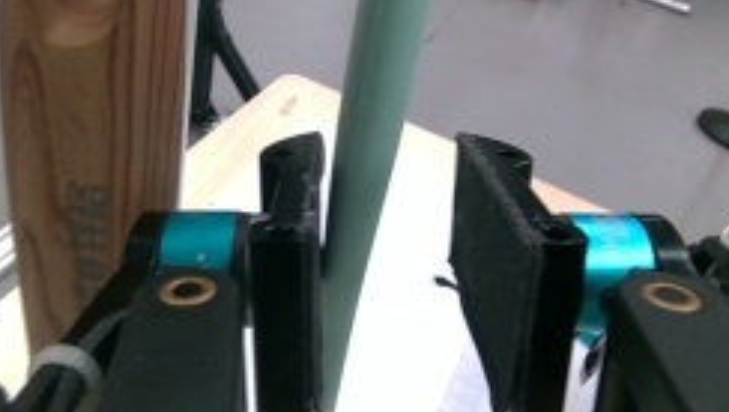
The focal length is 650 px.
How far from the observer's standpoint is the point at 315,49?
2188 mm

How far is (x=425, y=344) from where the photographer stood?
0.55 metres

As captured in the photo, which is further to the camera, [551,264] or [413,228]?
[413,228]

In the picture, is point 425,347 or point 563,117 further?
point 563,117

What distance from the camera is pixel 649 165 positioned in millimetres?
2086

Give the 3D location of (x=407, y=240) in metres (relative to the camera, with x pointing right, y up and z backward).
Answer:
(0.041, -0.032, -0.638)

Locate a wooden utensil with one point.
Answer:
[85, 82]

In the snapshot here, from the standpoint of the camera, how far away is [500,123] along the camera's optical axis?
207.2 cm

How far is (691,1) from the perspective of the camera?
3.40 meters

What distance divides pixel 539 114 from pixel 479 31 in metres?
0.57

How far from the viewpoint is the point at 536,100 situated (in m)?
2.25

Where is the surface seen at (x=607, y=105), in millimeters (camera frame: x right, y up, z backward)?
(858, 358, -2325)

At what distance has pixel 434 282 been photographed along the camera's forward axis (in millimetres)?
604

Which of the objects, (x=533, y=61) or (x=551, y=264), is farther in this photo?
(x=533, y=61)

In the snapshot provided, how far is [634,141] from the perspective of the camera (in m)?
2.17

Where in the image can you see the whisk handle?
[371, 70]

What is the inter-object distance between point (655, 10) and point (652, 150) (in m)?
1.37

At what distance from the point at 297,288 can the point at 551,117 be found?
2.21 metres

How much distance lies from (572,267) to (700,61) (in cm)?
315.4
